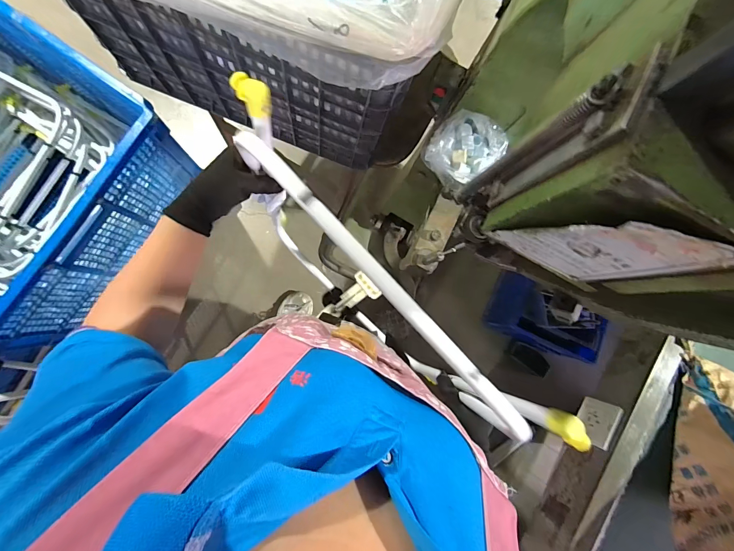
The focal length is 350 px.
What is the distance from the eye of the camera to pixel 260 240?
1523mm

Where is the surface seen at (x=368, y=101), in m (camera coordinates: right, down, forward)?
(0.002, -0.274, 0.545)

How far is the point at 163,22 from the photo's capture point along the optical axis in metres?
0.545

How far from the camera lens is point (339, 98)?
58.0 centimetres

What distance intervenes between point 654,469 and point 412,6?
0.918m

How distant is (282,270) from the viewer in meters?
1.589

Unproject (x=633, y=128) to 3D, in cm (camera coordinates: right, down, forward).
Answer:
(10.2, -5.7, 13.3)

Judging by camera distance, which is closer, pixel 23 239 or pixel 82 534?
pixel 82 534

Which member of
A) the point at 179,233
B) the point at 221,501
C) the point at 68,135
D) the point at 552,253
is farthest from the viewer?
the point at 68,135

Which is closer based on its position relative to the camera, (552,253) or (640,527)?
(552,253)

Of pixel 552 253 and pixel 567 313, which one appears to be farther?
pixel 567 313

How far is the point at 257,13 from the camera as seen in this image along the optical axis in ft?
1.289

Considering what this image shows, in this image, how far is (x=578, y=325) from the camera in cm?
121.9

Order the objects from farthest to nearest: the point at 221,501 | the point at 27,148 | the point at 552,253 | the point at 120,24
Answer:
the point at 27,148 > the point at 120,24 > the point at 552,253 > the point at 221,501

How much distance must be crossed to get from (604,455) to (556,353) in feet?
2.926

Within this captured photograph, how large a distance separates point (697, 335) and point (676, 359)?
660 millimetres

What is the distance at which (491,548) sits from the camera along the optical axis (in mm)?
233

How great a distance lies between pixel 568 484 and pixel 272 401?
2.432 ft

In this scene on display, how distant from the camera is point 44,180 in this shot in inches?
39.43

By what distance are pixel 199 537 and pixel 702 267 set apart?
0.826 ft

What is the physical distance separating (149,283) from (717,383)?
989 millimetres

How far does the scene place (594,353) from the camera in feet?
4.472

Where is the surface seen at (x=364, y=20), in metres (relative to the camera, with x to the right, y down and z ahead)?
(-0.003, -0.298, 0.403)
